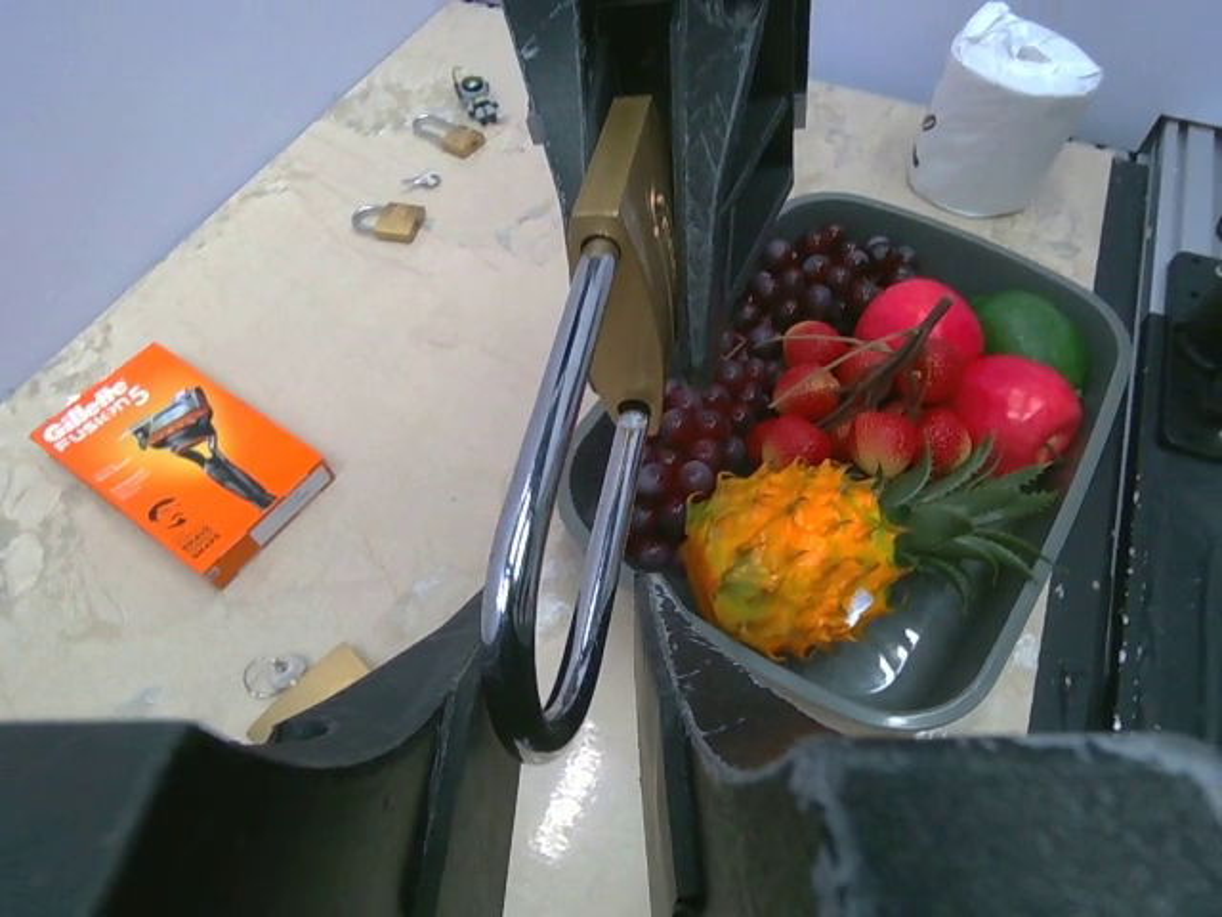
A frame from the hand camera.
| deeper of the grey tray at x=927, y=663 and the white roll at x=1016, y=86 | the white roll |
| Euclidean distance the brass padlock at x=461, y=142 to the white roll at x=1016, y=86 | 0.456 m |
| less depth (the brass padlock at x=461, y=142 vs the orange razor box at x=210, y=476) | the orange razor box |
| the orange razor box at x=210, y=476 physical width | 0.100 m |
